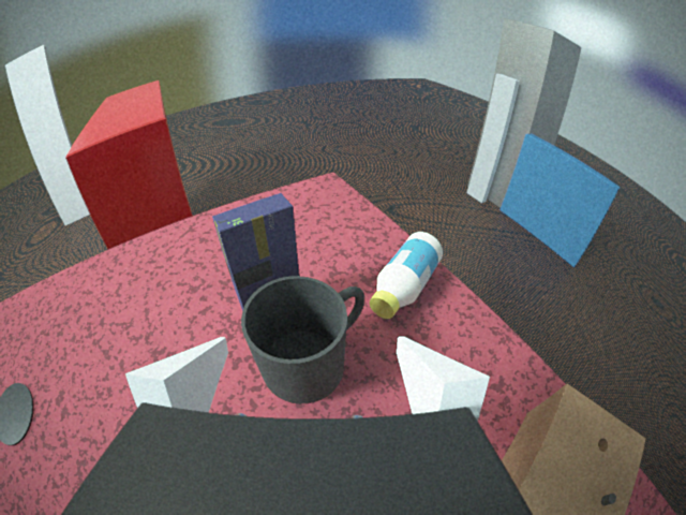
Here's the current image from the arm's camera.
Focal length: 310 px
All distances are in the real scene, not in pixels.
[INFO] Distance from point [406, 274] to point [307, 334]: 5 inches
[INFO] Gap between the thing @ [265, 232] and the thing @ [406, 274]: 3 inches
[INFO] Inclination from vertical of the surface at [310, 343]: 90 degrees
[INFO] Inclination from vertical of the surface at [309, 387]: 0 degrees
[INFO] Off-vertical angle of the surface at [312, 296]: 0 degrees
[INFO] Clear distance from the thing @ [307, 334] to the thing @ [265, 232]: 1 inch
